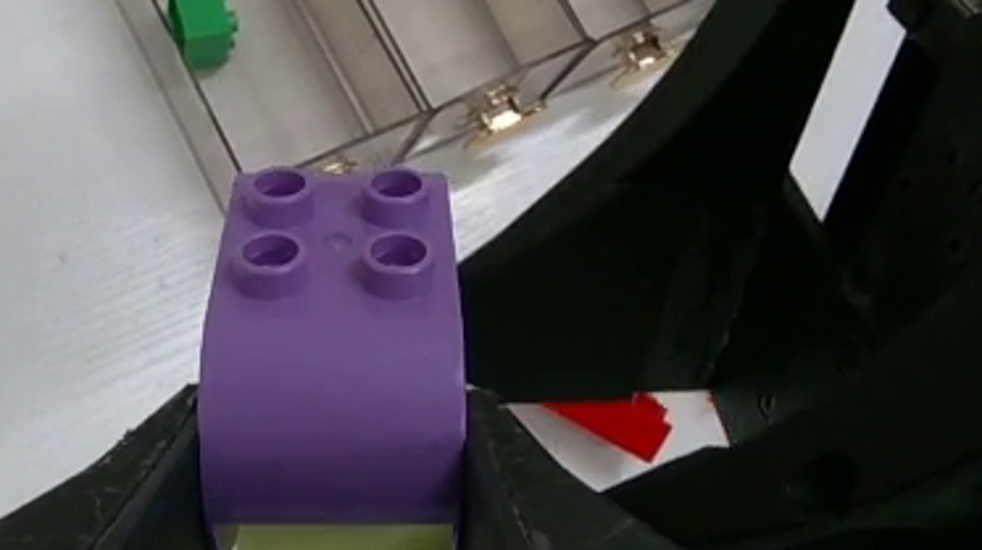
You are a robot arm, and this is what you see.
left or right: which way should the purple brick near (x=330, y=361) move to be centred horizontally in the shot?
right

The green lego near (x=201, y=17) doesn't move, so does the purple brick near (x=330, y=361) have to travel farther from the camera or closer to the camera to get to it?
farther

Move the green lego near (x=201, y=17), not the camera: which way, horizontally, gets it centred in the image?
right

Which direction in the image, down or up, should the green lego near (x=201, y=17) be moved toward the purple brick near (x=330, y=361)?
down

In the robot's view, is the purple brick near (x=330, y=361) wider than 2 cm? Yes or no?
yes

